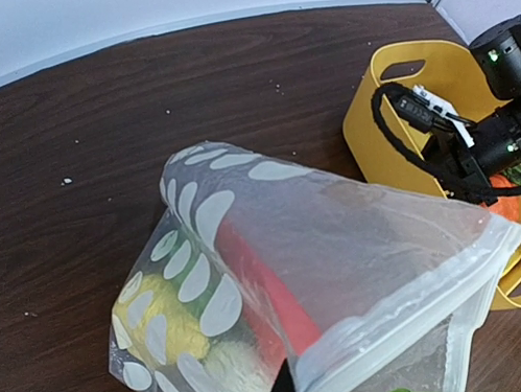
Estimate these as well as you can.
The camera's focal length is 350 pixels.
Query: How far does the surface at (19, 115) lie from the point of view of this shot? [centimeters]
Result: 35.3 cm
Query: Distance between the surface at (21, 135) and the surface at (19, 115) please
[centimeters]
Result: 3.1 cm
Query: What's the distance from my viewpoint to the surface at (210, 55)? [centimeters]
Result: 43.8 cm
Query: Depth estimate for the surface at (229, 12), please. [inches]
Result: 19.1 in
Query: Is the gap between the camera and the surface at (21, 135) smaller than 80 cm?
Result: Yes
